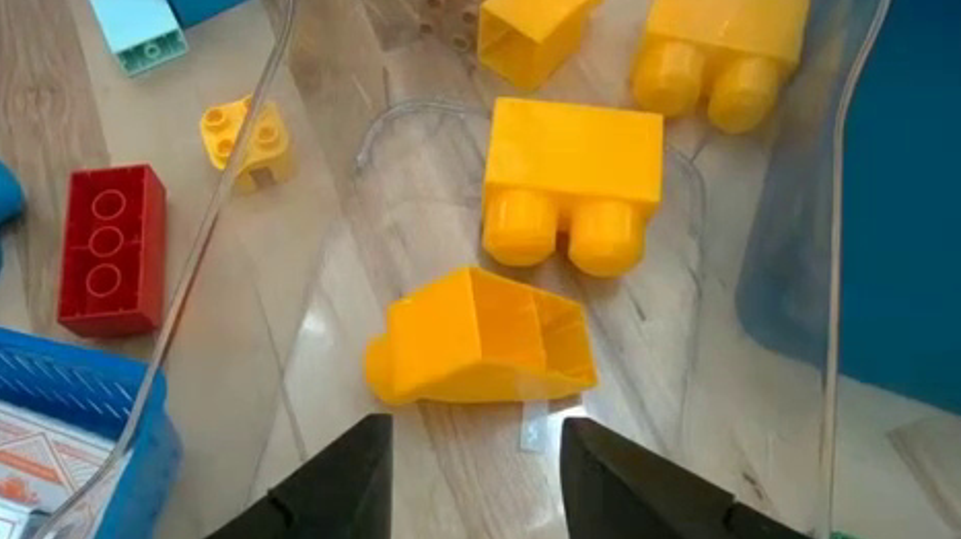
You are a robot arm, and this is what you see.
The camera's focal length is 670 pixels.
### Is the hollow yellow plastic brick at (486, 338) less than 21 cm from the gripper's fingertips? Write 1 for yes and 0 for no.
1

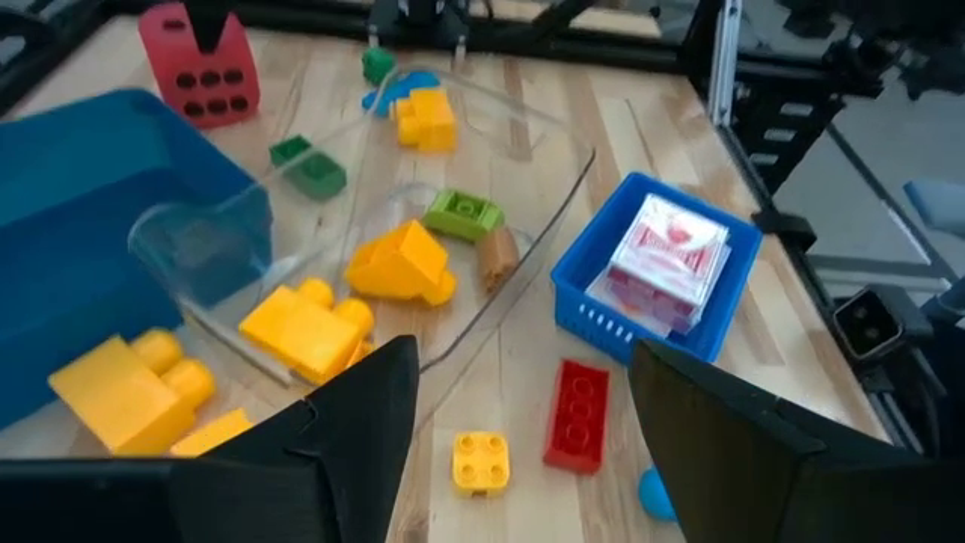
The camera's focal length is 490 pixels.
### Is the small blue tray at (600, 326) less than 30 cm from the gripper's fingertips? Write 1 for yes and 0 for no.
1

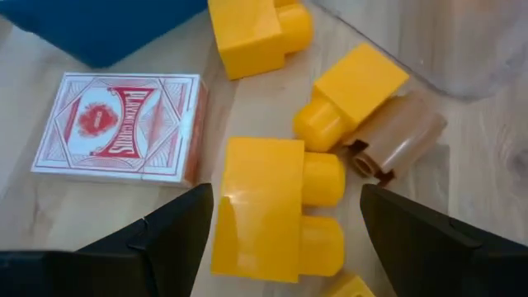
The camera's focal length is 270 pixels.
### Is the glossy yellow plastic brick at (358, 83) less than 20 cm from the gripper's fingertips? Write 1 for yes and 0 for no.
1

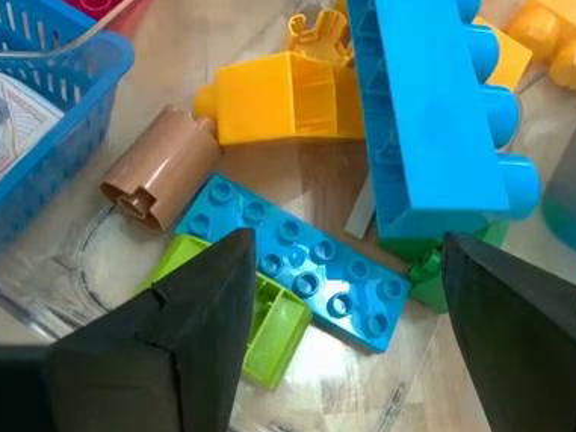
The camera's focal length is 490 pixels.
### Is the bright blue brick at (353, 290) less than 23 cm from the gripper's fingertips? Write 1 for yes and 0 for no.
1

